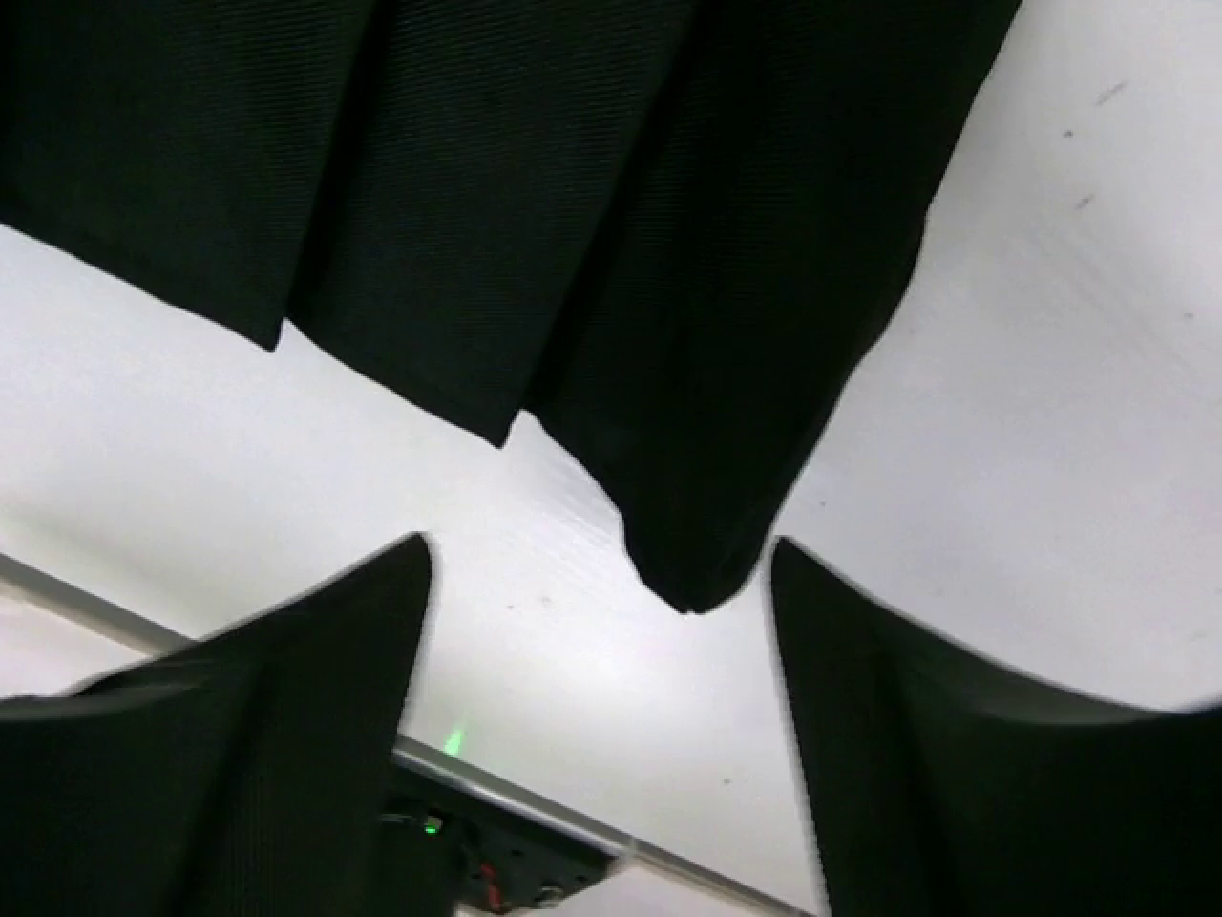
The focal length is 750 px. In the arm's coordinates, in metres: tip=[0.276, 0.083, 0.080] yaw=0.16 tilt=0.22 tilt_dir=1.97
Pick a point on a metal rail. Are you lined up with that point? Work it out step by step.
Metal rail: at (86, 610)
Spot straight below the gripper: (617, 403)
Gap right in the picture ≈ -0.208 m
Gap up in the picture ≈ -0.116 m
Picture right, in the arm's axes = (cos(yaw), sin(yaw)) = (cos(0.16), sin(0.16)) = (0.987, 0.159)
Picture up, in the arm's axes = (-sin(yaw), cos(yaw)) = (-0.159, 0.987)
Move = gap right × picture right + gap up × picture up = -0.208 × (0.987, 0.159) + (-0.116) × (-0.159, 0.987) = (-0.187, -0.148) m
Goal = tip + move = (0.276, 0.083) + (-0.187, -0.148) = (0.089, -0.065) m
Length of the move = √((-0.187)² + (-0.148)²) = 0.238 m
Lined up (within 0.02 m)? 0.238 ≥ 0.02, so no
